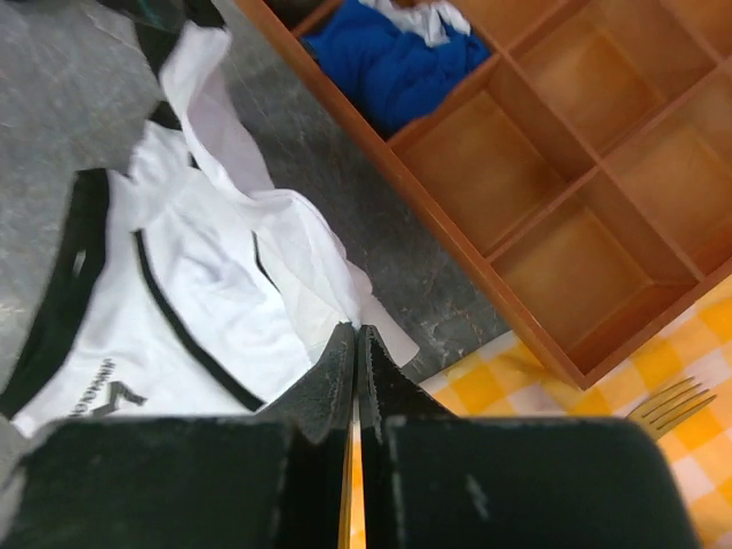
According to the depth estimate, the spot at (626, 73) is 29 cm from the camera.
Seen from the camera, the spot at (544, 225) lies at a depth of 29 cm.
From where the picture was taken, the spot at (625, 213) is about 25 cm away.
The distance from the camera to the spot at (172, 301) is 30 cm.
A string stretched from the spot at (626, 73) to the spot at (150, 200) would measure 32 cm.
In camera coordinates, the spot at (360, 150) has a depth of 30 cm.
